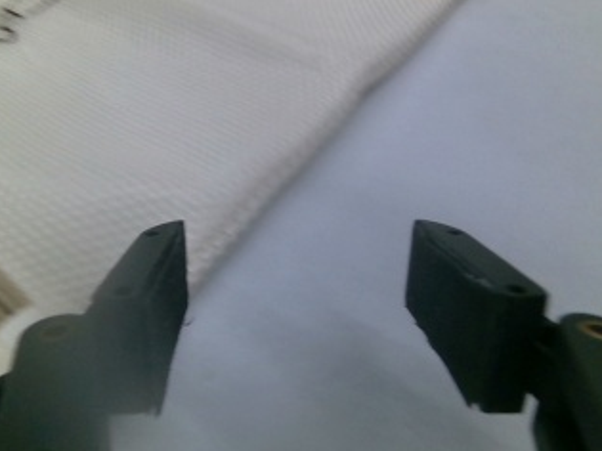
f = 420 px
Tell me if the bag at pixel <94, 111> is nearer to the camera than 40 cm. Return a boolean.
True

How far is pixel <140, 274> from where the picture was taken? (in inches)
The camera is 2.8 in from pixel <140, 274>.

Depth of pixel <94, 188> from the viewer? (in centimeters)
Somewhere near 15.8 cm.

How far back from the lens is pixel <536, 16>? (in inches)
Estimated at 10.4 in.

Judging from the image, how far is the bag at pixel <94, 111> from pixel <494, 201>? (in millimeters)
Roughly 179 mm in a straight line.

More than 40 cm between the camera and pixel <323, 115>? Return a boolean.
False

